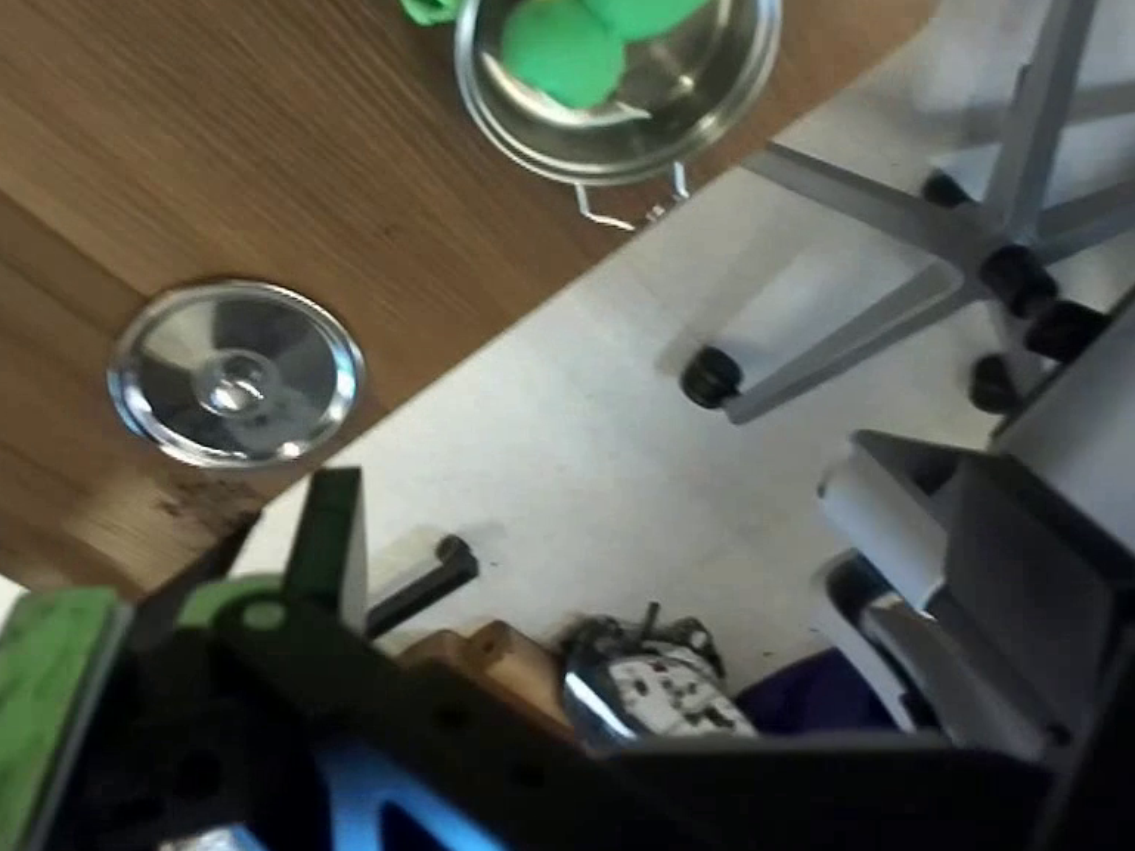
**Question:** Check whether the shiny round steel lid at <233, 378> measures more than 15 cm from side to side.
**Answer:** no

